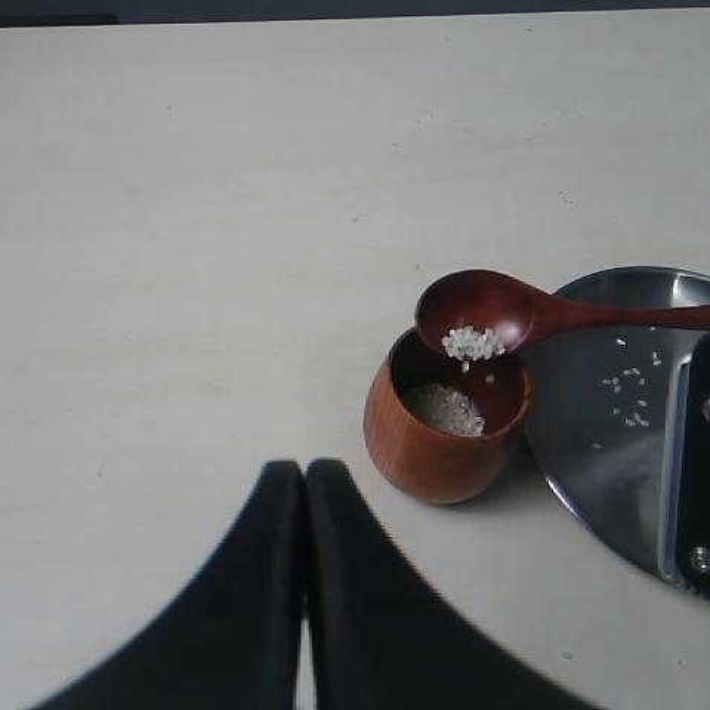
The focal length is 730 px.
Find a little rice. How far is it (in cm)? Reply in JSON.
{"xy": [471, 345], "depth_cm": 33.9}
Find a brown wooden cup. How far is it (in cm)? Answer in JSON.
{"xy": [438, 445], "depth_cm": 32.6}
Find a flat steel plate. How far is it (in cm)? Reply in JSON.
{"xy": [608, 445], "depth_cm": 40.7}
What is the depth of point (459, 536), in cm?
37.6
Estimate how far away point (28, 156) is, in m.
0.518
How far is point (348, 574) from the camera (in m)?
0.081
